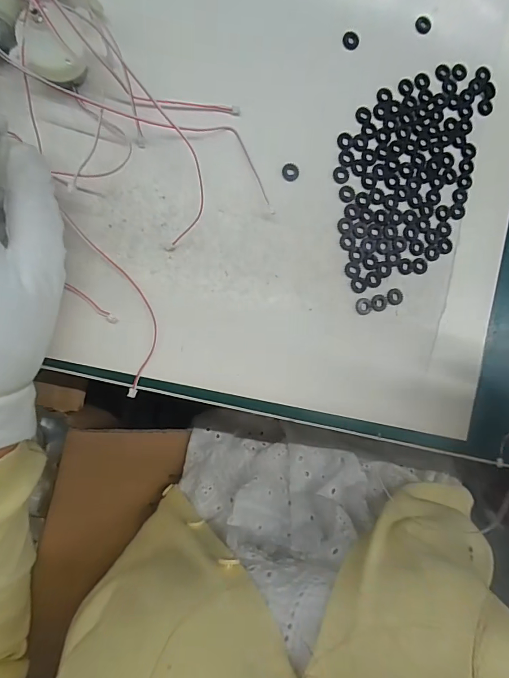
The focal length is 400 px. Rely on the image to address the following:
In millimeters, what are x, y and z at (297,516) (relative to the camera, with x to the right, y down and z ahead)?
(35, 146, 325)

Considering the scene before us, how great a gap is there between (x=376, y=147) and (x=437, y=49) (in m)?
0.081

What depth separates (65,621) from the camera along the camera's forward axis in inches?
11.26

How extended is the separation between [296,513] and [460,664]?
0.559 ft

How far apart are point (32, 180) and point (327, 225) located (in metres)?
0.165

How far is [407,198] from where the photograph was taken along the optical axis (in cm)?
26.1

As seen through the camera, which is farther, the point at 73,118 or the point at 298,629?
the point at 73,118

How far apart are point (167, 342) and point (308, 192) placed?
0.129m

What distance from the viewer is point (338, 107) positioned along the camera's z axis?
25.3 cm

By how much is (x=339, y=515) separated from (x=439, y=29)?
0.336 meters

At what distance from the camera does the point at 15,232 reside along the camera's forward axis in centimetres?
18.7

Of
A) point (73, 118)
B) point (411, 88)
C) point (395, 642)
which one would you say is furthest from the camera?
point (411, 88)

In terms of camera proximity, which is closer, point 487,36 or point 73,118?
point 73,118

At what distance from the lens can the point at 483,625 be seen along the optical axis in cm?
18.2

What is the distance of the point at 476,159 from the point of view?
0.268 meters

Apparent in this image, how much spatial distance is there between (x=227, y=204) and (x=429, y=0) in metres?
0.195

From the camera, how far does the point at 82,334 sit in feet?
0.730

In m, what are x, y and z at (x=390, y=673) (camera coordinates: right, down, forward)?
(0.058, 0.141, 0.167)

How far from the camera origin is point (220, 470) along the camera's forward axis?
0.355m

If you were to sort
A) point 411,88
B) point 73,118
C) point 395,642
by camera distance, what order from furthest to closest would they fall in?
point 411,88 > point 73,118 > point 395,642

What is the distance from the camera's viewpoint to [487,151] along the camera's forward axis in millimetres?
269

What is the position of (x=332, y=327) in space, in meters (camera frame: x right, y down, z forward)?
(0.049, -0.007, 0.249)

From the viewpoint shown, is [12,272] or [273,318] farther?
[273,318]
